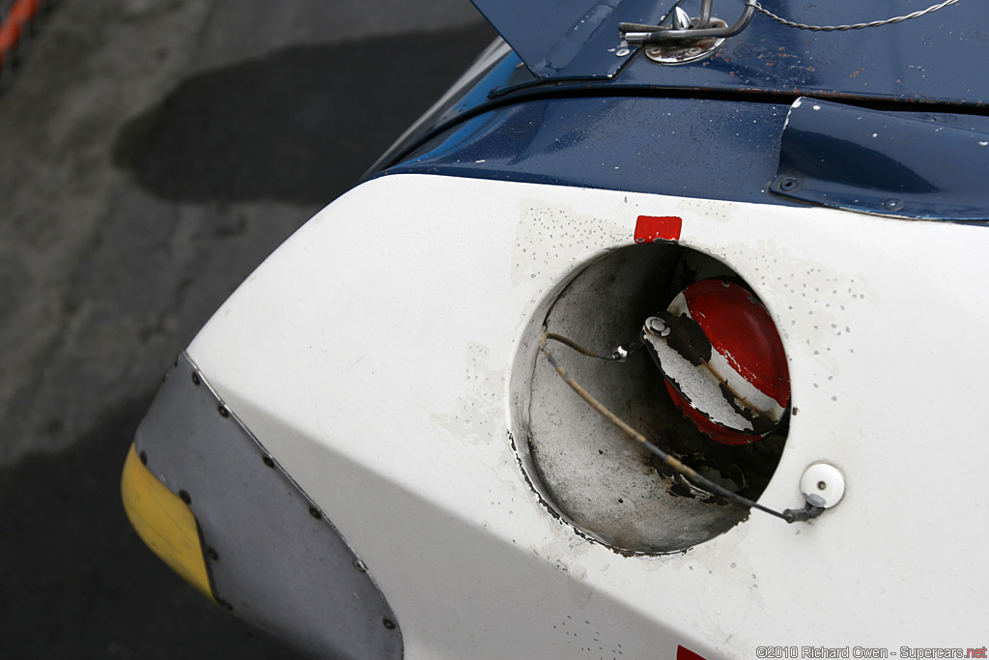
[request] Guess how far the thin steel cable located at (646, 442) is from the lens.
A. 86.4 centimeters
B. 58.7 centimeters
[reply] B.
